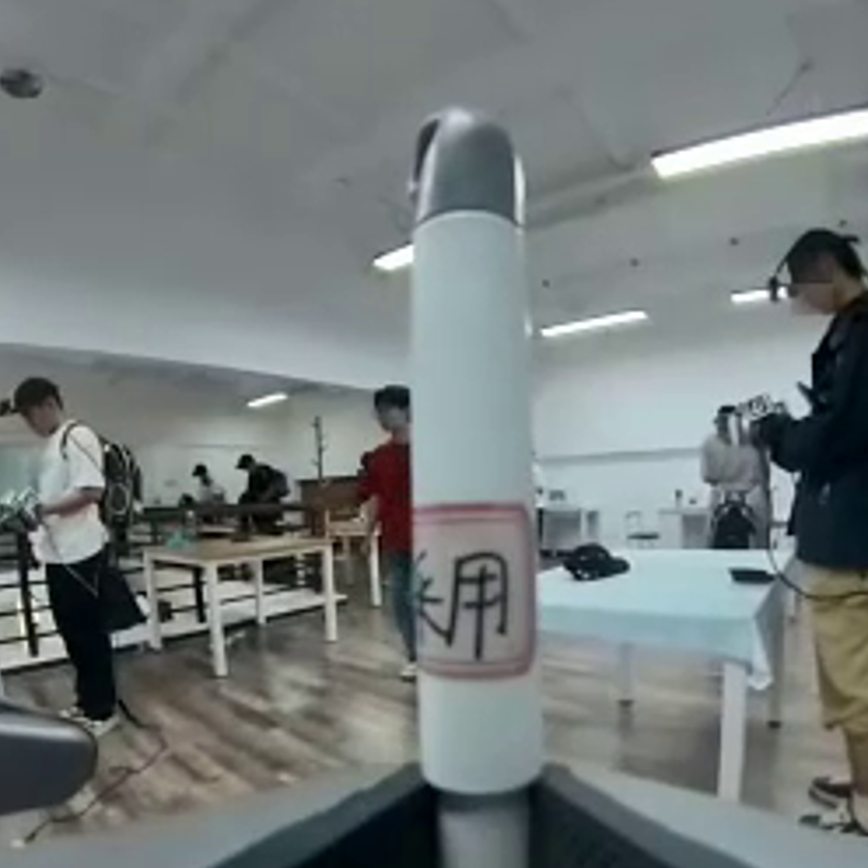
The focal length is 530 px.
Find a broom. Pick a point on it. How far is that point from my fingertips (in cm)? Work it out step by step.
Where the fingertips would meet: pixel (454, 757), depth: about 10.7 cm
Broom: pixel (470, 439), depth: about 9.8 cm
Forward = object depth - fingertip depth = 9.8 - 10.7 = -0.9 cm
Right of the fingertips: about 0.4 cm
Down from the fingertips: about -6.6 cm
Total distance = sqrt(forward^2 + right^2 + down^2) = sqrt((-0.9)^2 + 0.4^2 + (-6.6)^2) = 6.7 cm
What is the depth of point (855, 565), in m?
1.178
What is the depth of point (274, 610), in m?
4.288
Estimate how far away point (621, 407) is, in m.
6.137
